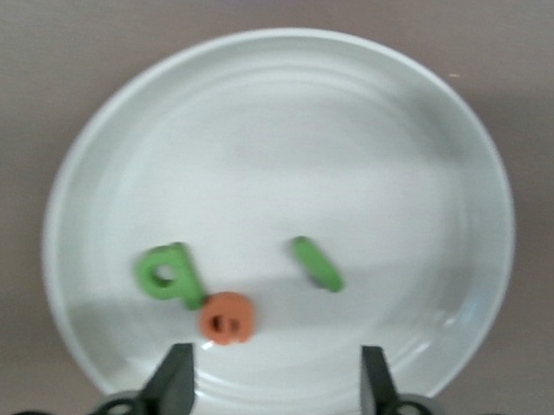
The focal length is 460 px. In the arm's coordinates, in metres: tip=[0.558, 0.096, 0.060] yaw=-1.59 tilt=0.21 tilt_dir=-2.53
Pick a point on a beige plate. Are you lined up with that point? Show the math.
Beige plate: at (282, 130)
Where the gripper would land: (270, 292)
Error right in the picture ≈ 0.009 m
Error up in the picture ≈ 0.077 m
Picture right, in the arm's axes = (cos(yaw), sin(yaw)) = (cos(-1.59), sin(-1.59)) = (-0.019, -1.000)
Picture up, in the arm's axes = (-sin(yaw), cos(yaw)) = (1.000, -0.019)
Move = error right × picture right + error up × picture up = 0.009 × (-0.019, -1.000) + 0.077 × (1.000, -0.019) = (0.077, -0.010) m
Goal = tip + move = (0.558, 0.096) + (0.077, -0.010) = (0.635, 0.086) m
Length of the move = √(0.077² + (-0.010)²) = 0.078 m
Lined up (within 0.02 m)? 0.078 ≥ 0.02, so no
